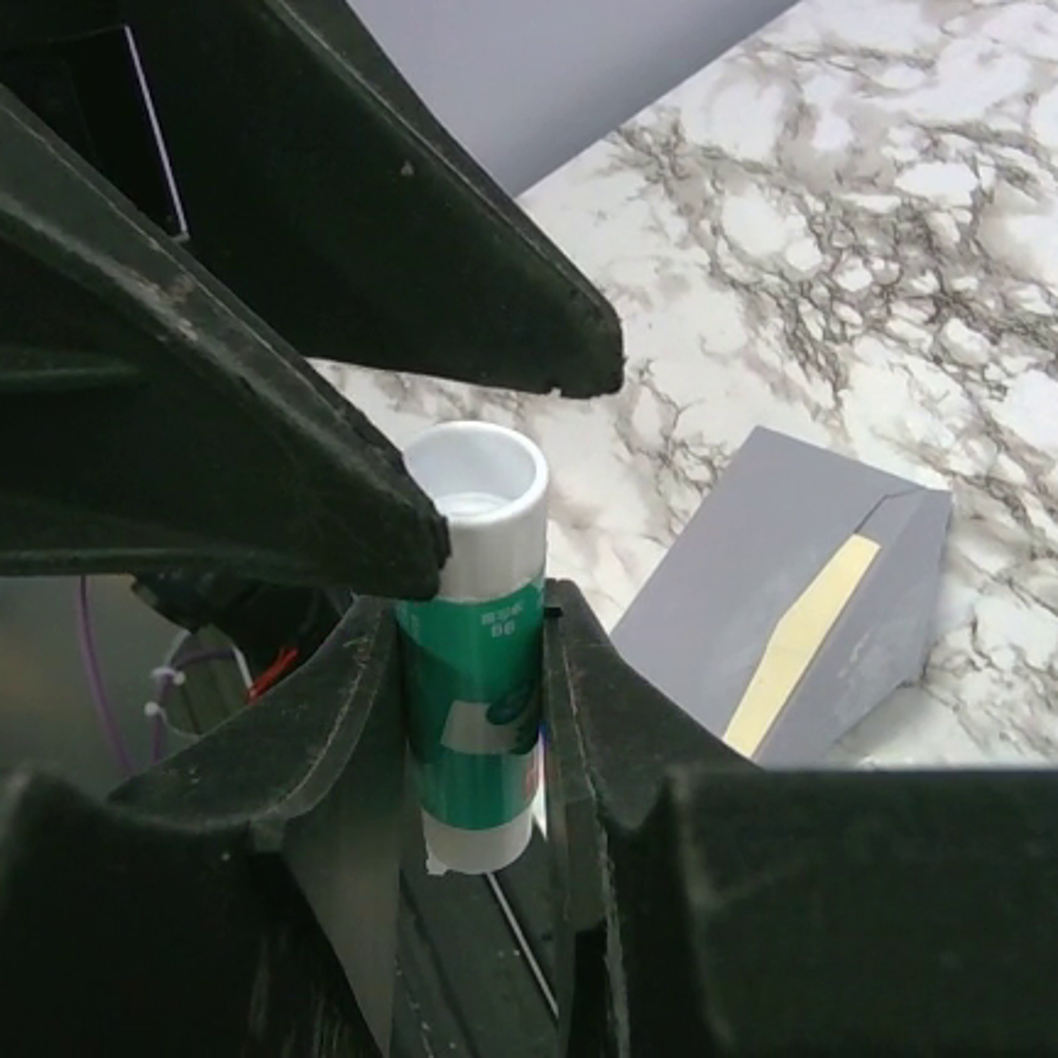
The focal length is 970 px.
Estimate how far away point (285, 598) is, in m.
0.614
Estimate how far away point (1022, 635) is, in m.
0.471
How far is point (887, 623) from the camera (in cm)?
49.9
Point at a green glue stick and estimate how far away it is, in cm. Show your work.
Pixel: (471, 640)
Edges: (406, 645), (541, 650)
Size in the image = sqrt((541 - 406)^2 + (650 - 645)^2) = 135 px
True size ≈ 1.7 cm
Distance from the camera = focal length * true size / size in the image = 970 * 1.7 / 135 = 12.2 cm
